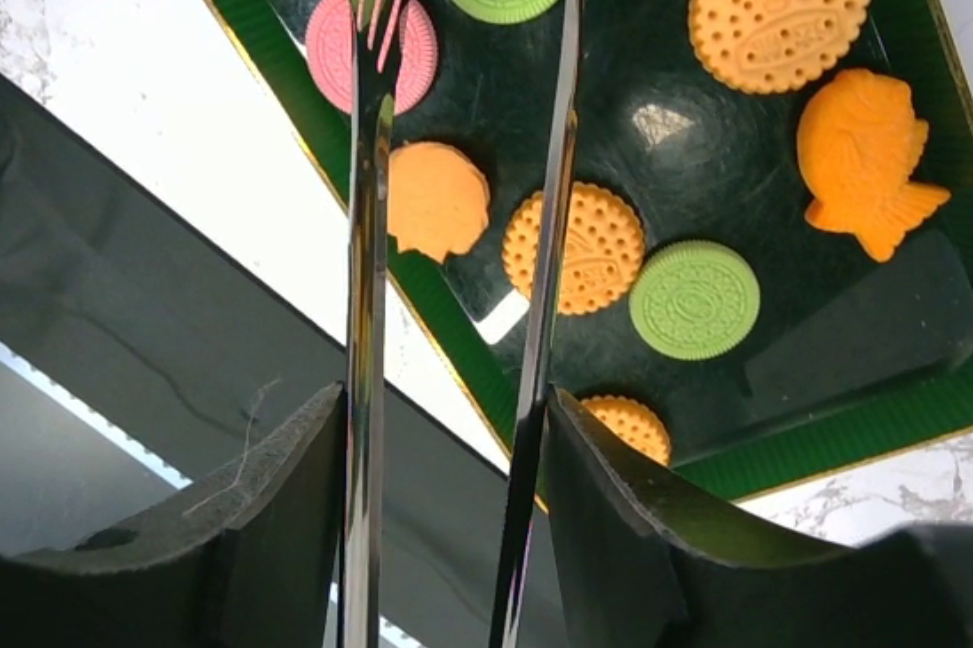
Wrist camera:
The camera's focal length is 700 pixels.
Prompt: In terms of the image's left and right, which way does the orange fish-shaped cookie at (863,137) go to reach the round pink cookie at (331,23)? Return JSON.
Response: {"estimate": "left"}

Prompt: Assuming the fingertips can cover 30cm in a straight line, is the ridged orange cookie at (780,0) close enough for them to reach? Return JSON.
Response: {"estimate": true}

Prompt: On screen, relative to the orange fish-shaped cookie at (863,137), is the round pink cookie at (331,23) up or down? Return JSON.
Response: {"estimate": "up"}

